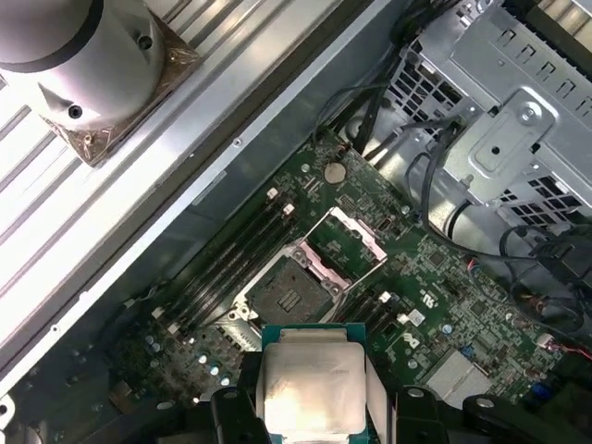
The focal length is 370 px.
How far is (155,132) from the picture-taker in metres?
0.38

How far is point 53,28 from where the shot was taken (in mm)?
260

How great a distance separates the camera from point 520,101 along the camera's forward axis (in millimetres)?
263

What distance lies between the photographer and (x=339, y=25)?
0.20 metres

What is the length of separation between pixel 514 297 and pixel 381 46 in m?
0.25

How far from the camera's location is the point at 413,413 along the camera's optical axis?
0.329 feet

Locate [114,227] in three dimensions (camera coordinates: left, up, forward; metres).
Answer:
(0.182, -0.001, 0.370)

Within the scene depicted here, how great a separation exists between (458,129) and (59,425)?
344mm

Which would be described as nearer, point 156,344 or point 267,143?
point 267,143

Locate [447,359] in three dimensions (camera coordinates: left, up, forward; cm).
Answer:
(-13.5, -11.7, 32.1)

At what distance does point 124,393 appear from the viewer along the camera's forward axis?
30.9 centimetres

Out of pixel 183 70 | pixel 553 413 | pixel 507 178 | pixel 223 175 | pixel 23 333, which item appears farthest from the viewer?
pixel 183 70

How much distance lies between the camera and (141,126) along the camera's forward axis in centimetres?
37.6

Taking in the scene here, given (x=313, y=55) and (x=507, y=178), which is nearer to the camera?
(x=313, y=55)

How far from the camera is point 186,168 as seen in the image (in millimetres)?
195

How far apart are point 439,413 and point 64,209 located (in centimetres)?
39.0

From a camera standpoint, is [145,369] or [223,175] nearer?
[223,175]

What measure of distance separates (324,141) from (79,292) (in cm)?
24.0

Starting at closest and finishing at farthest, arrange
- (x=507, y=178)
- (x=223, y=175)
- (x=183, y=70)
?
1. (x=223, y=175)
2. (x=507, y=178)
3. (x=183, y=70)

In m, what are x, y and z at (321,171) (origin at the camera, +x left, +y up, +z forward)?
(-0.026, 0.051, 0.345)

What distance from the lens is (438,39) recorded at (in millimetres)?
269

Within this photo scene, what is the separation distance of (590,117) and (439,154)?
10.8 cm

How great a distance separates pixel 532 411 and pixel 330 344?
0.27 metres
